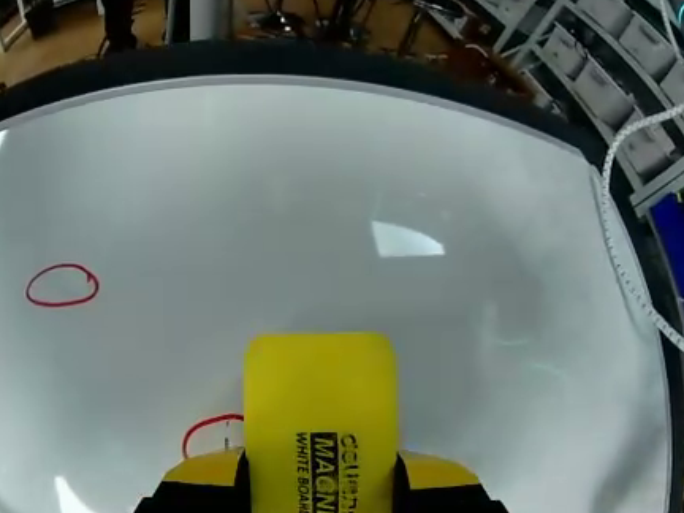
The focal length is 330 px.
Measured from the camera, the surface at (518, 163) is 10 in away.
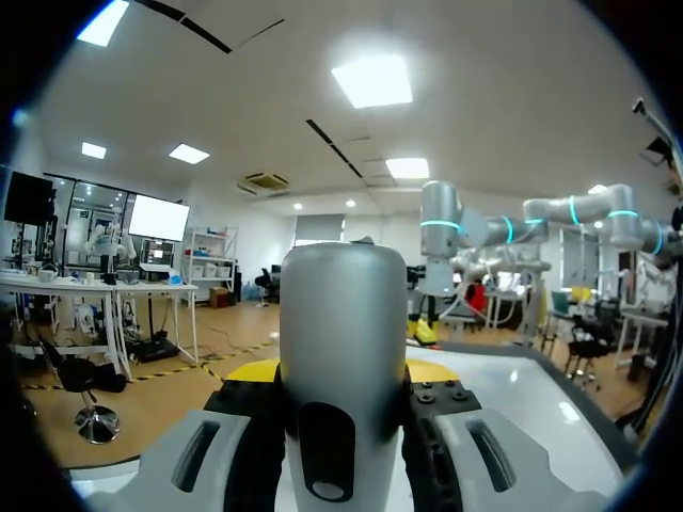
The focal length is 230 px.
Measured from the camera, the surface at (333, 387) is 3 in away.
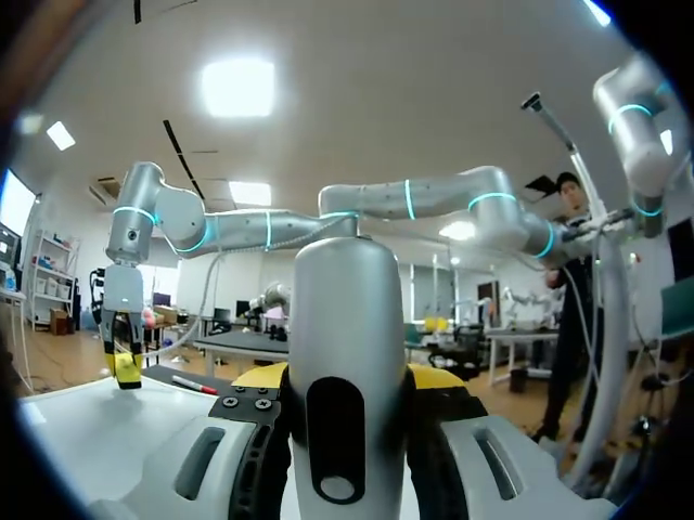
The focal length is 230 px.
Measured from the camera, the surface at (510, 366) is 103 in away.
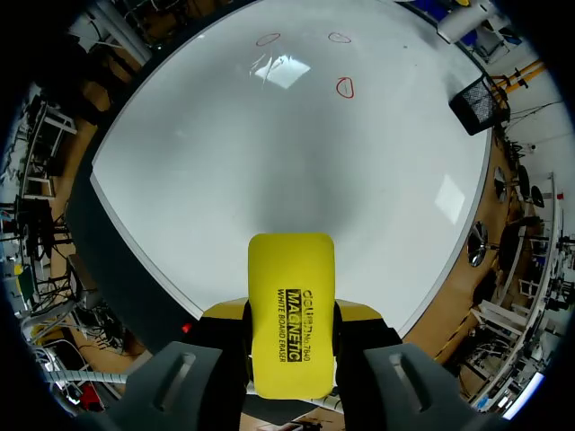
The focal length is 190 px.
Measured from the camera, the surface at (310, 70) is 8 in away.
